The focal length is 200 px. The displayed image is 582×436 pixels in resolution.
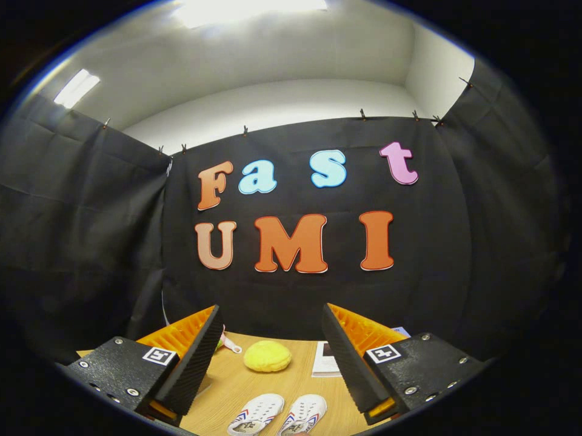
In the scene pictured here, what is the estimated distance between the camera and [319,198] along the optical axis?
0.993 m

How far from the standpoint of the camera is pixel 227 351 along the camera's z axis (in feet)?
1.998

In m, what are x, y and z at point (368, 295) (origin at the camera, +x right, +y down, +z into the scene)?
(0.360, 0.400, 0.796)

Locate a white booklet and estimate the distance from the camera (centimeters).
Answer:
(325,358), 52.9 centimeters

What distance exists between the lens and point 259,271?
0.974 metres

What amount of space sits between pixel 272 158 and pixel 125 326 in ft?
5.034

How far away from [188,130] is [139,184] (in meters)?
1.459

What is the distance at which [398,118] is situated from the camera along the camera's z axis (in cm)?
99.4

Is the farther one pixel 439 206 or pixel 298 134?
pixel 298 134

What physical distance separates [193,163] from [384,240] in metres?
1.422

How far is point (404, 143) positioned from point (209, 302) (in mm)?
1556

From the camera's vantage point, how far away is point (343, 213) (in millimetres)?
940

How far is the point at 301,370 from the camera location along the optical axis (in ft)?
1.597

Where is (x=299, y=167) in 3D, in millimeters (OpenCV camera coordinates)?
(49, -324, 1080)

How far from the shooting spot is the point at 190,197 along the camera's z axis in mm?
1257

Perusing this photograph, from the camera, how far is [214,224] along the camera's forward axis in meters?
1.136

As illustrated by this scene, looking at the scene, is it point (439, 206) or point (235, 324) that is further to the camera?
point (235, 324)

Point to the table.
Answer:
(298, 381)

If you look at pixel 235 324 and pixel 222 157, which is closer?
pixel 235 324
